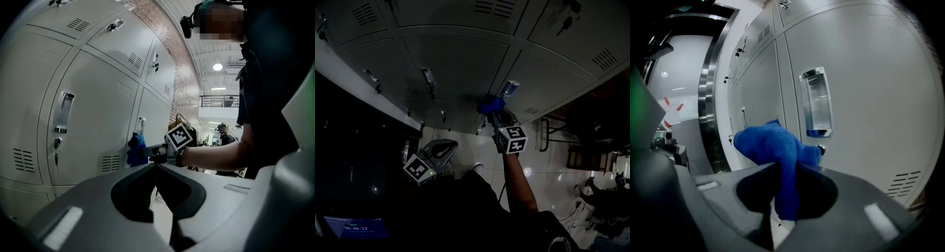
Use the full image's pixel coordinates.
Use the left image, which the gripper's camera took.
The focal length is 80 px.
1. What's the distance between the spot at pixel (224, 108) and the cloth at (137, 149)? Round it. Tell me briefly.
Somewhere around 5.14 m.
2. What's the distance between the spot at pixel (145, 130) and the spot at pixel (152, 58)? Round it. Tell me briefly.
Somewhere around 0.42 m.
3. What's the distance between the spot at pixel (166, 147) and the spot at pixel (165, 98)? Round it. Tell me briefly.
Somewhere around 0.38 m.
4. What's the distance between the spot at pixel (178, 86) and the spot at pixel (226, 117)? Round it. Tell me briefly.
Somewhere around 3.65 m.
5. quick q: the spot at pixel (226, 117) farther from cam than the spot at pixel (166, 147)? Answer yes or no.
yes
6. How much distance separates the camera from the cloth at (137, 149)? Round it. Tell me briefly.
The depth is 0.26 m.
